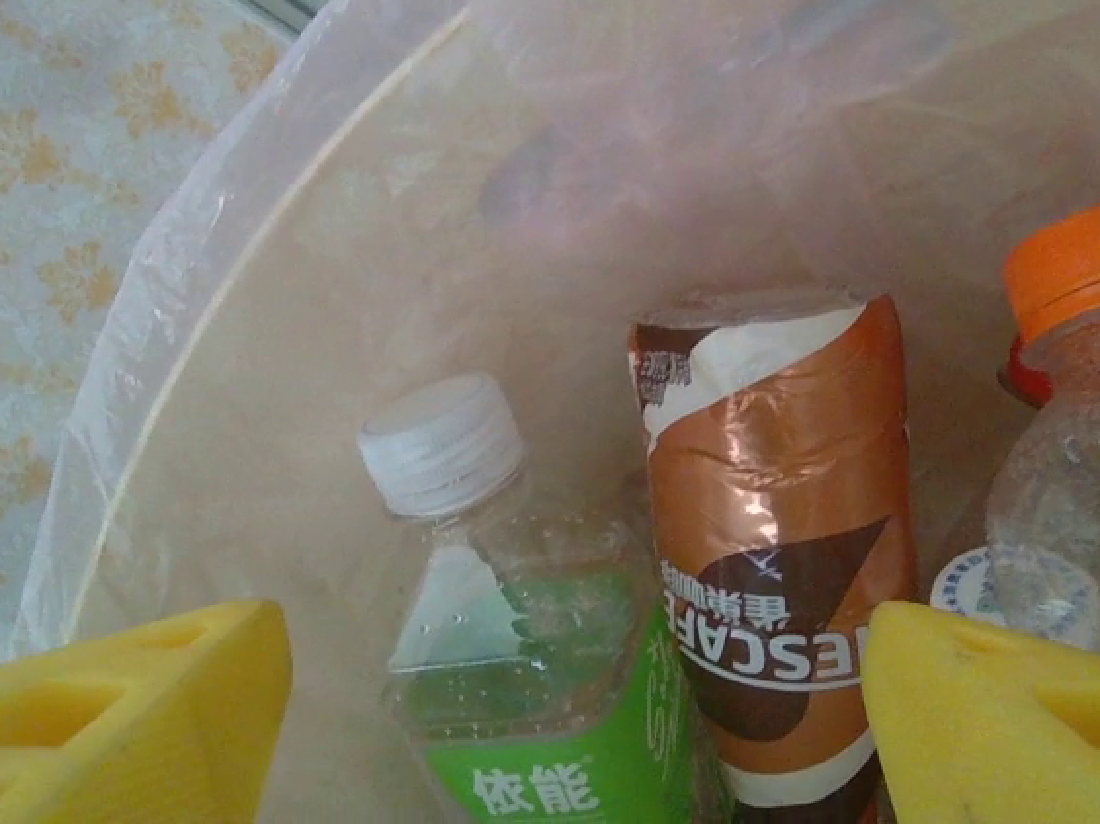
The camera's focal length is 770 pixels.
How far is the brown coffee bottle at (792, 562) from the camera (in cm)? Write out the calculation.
Real span: about 5.2 cm
Edges: (661, 570), (914, 556)
Span in the image = sqrt((914 - 661)^2 + (570 - 556)^2) = 253 px
Distance from the camera = focal length * real span / span in the image = 770 * 5.2 / 253 = 15.8 cm
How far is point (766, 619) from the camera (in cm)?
15.1
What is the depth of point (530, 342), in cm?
17.3
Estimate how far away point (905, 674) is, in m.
0.083
